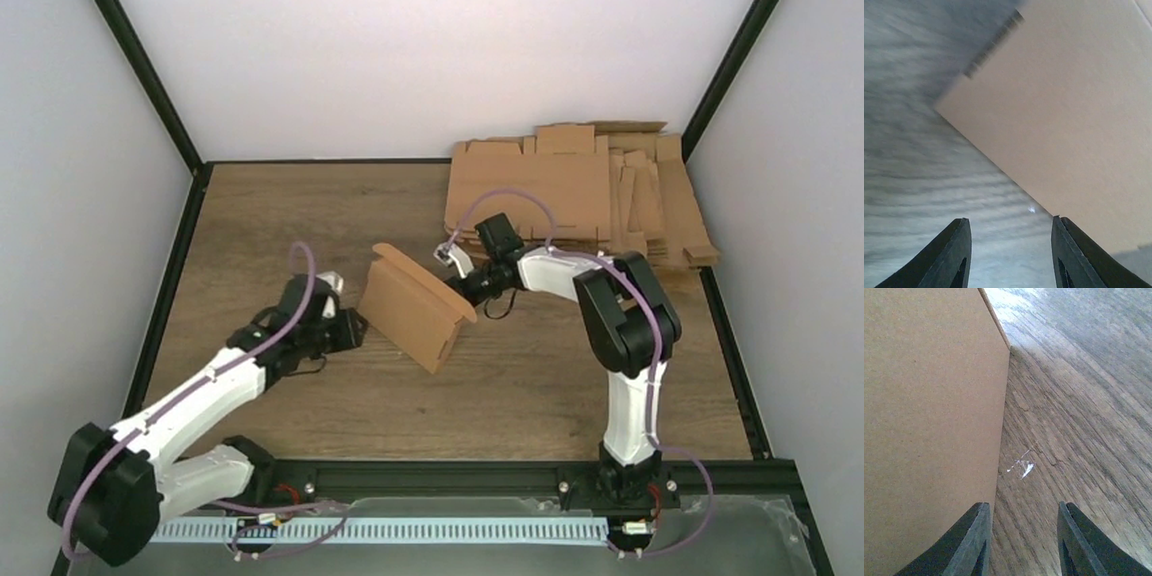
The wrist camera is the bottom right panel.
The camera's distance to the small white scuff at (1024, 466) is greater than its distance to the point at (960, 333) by 1.9 in.
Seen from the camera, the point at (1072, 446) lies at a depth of 5.4 in.
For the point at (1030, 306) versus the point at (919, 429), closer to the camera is the point at (919, 429).
